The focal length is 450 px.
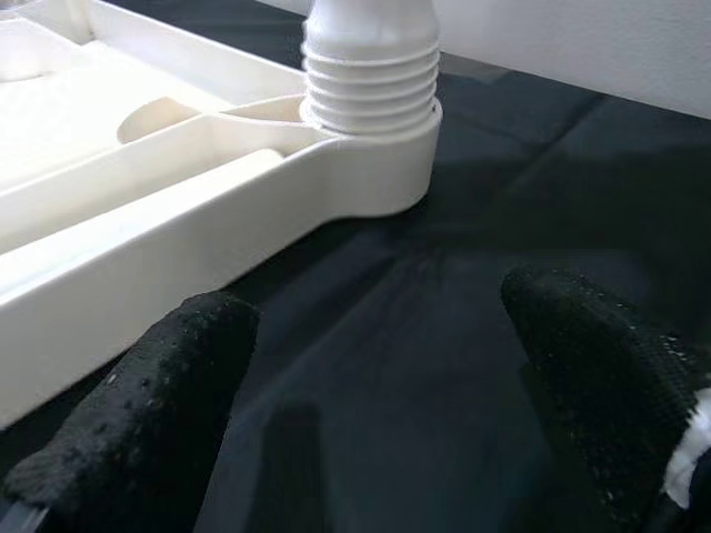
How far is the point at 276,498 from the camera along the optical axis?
111 mm

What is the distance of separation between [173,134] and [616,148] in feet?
0.728

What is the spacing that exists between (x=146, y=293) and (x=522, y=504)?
0.380ft

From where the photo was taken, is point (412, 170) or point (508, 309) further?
point (412, 170)

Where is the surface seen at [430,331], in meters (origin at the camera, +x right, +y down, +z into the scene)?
(0.024, 0.021, 0.147)

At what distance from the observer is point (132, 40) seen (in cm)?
30.7

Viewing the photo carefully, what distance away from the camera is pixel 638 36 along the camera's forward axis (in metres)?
0.267

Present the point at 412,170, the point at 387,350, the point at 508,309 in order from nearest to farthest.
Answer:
the point at 508,309 → the point at 387,350 → the point at 412,170

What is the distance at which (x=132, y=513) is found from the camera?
0.190 ft

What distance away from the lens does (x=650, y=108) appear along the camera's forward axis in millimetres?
266

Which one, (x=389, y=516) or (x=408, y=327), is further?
(x=408, y=327)

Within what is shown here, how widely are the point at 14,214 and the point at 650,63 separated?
13.41 inches

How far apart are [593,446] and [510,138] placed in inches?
8.05

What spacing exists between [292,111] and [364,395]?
5.12 inches

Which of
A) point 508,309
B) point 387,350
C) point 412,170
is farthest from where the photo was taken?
point 412,170

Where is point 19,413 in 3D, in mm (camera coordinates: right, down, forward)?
(-92, 40, 121)

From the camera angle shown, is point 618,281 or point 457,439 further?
point 618,281

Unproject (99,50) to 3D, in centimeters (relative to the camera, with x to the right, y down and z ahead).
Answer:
(-19.3, -16.4, 33.0)

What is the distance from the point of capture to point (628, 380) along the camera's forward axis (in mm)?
67

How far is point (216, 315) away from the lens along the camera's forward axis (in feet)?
0.270

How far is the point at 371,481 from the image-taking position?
114 millimetres

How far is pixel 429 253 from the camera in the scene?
17.4 cm

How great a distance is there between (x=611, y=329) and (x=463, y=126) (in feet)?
0.677
